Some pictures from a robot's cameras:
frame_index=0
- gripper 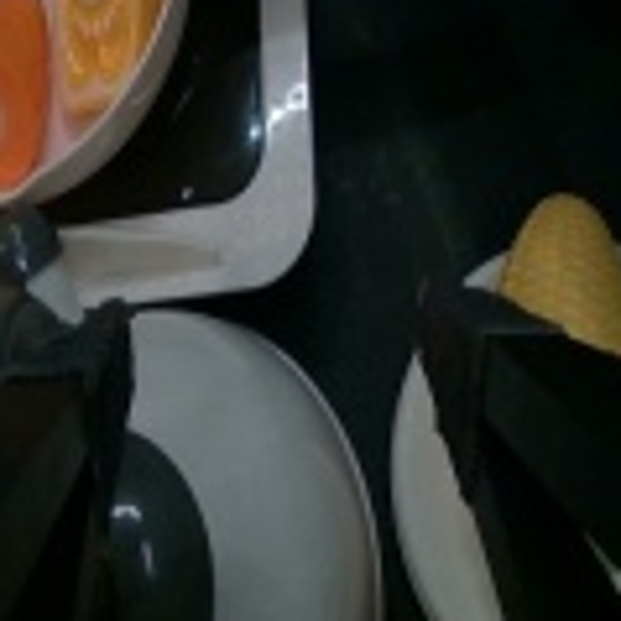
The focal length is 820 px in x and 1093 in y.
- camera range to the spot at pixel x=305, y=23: 24.9 centimetres
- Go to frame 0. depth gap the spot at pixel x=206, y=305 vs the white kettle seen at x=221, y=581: 6.5 centimetres
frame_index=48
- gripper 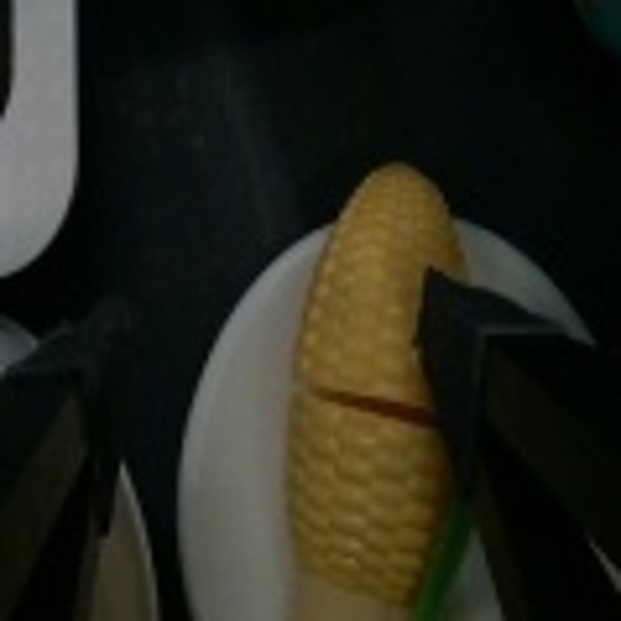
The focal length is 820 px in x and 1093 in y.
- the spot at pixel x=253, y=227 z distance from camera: 20.1 centimetres
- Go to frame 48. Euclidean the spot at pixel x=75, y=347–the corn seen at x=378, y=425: 6.0 centimetres
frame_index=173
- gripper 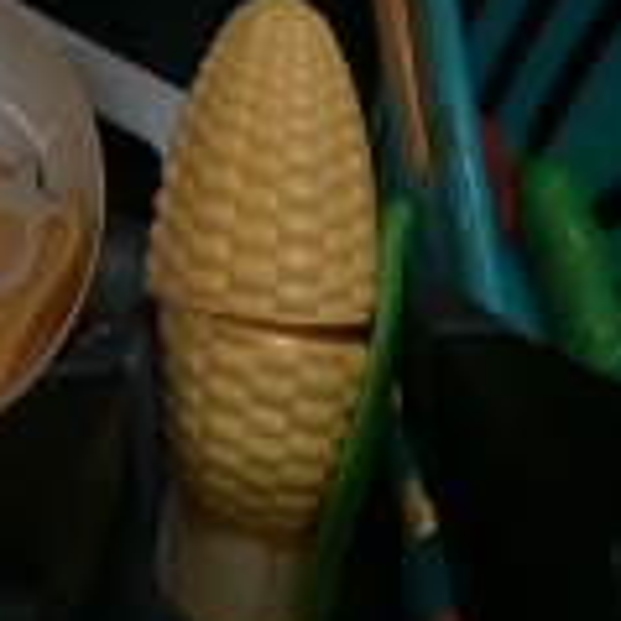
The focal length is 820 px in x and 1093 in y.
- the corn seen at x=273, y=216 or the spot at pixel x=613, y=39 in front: the corn seen at x=273, y=216
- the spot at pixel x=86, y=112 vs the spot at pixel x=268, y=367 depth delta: 13.7 centimetres
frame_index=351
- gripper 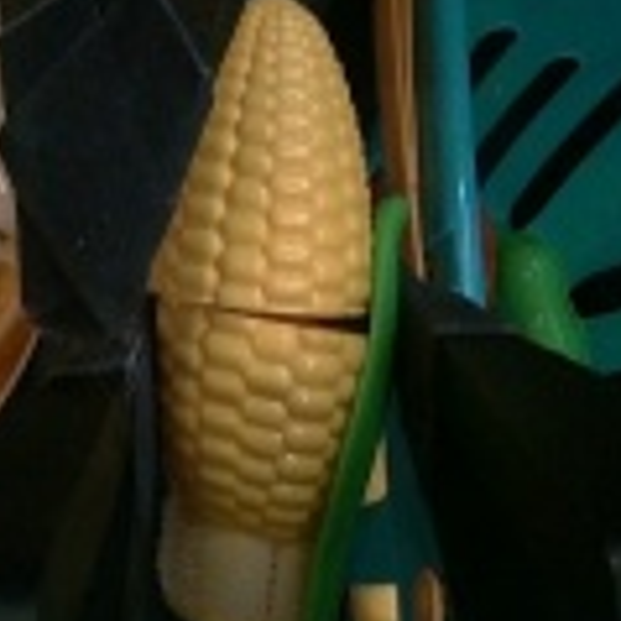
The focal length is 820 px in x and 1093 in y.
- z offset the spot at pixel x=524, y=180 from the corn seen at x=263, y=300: 21.7 centimetres
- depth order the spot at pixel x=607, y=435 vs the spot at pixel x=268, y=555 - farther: the spot at pixel x=268, y=555
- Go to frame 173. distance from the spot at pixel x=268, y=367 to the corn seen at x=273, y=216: 1.5 centimetres
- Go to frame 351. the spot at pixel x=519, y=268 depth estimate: 32.4 centimetres
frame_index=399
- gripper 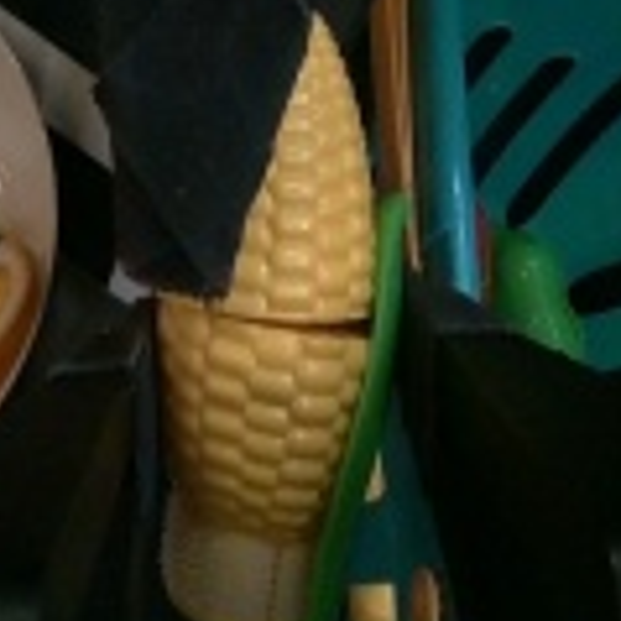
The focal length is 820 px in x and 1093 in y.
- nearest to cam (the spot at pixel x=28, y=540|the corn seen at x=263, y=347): the spot at pixel x=28, y=540
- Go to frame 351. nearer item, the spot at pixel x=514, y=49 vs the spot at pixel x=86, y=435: the spot at pixel x=86, y=435
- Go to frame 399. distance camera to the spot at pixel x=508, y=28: 25.9 centimetres
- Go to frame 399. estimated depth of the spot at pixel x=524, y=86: 28.6 centimetres
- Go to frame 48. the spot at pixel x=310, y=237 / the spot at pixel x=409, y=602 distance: 6.6 centimetres
